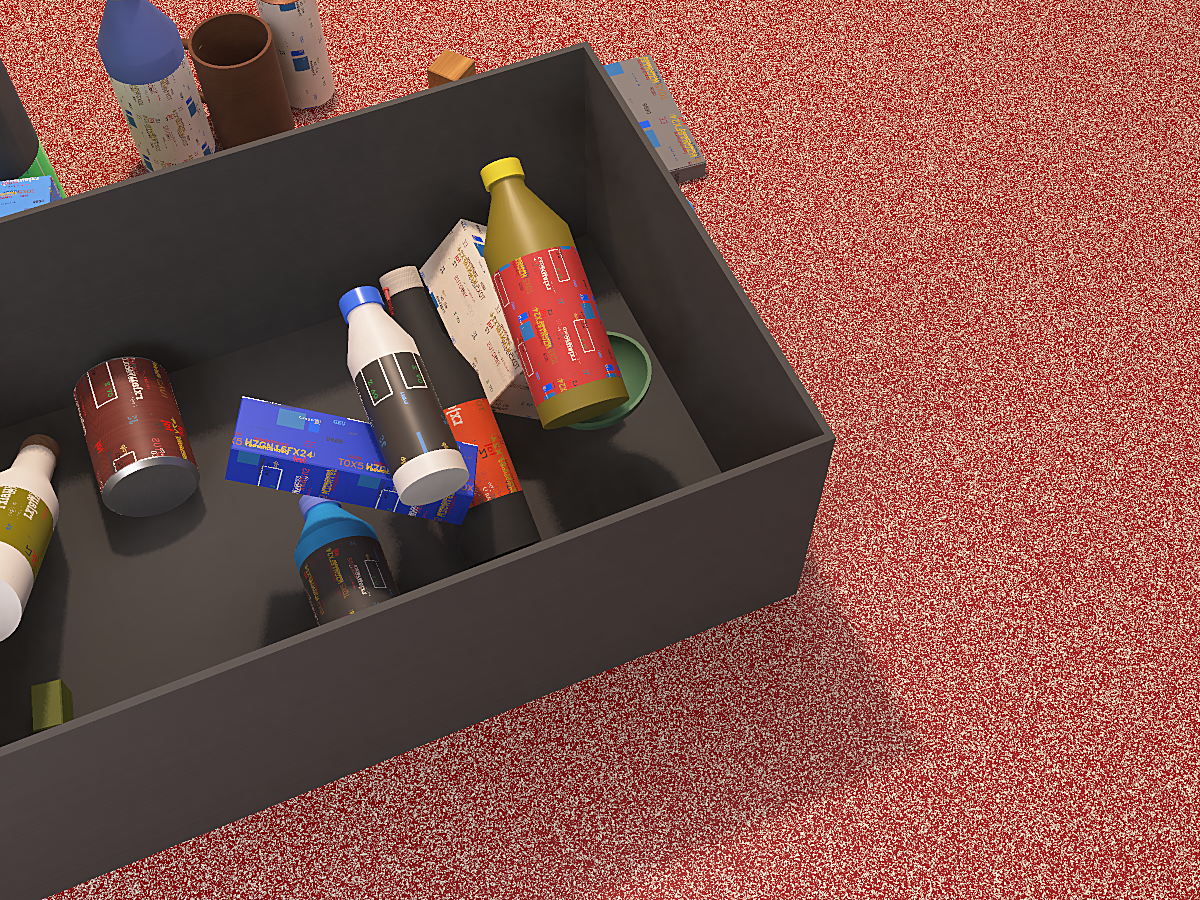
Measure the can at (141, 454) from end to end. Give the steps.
True span ≈ 12.6 cm
Edges: (114, 358), (158, 513)
Span in the image = √((158 - 114)² + (513 - 358)²) = 161 px
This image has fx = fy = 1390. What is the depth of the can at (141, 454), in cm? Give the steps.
Distance = focal length · true span / span in the image = 1390 · 12.6 / 161 = 108.8 cm
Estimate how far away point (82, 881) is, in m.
0.948
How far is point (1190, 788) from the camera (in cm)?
98.3
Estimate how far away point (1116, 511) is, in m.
1.104
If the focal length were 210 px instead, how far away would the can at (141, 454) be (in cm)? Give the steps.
Distance = focal length · true span / span in the image = 210 · 12.6 / 161 = 16.4 cm
